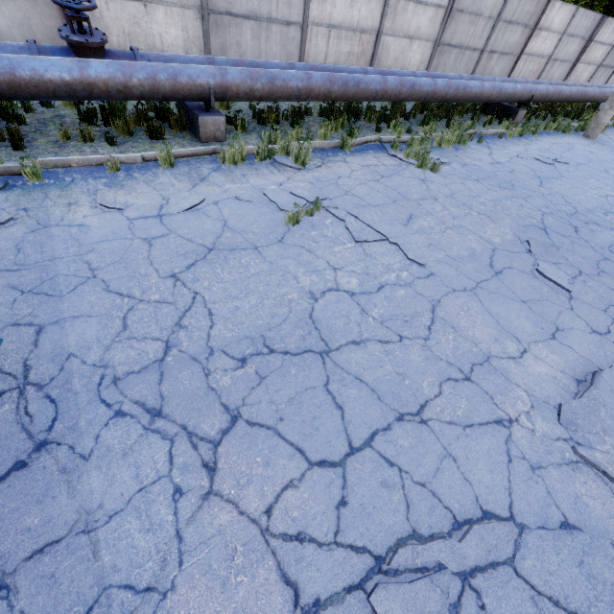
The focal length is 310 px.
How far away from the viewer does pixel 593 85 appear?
1550cm

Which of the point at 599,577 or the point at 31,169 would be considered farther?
the point at 31,169

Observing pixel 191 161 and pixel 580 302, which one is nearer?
pixel 580 302

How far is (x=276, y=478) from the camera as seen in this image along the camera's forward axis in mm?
2377

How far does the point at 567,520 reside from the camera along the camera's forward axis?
97.0 inches

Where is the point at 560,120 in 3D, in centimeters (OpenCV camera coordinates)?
(1107, -814, 1339)

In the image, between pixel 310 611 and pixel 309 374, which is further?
pixel 309 374

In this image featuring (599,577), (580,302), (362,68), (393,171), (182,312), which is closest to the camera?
(599,577)

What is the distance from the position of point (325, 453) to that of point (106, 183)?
207 inches

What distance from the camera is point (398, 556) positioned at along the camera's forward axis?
6.84ft

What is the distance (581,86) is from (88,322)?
2050cm

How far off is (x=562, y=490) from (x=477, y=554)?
41.7 inches

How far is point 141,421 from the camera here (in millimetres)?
2521

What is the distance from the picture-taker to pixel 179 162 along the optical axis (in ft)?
19.1

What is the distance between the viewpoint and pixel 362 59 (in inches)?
408

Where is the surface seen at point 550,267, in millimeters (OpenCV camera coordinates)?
(4044, -662, 5105)

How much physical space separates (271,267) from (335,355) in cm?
155

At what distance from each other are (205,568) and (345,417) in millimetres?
1461

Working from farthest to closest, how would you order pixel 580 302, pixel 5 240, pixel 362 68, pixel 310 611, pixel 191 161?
pixel 362 68 > pixel 191 161 > pixel 580 302 > pixel 5 240 > pixel 310 611

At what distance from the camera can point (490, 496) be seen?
98.7 inches

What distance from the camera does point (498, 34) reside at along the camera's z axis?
12539 millimetres

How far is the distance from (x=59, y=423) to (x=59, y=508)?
634 mm

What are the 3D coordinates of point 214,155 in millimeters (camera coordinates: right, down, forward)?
(-1888, -3082, 6262)
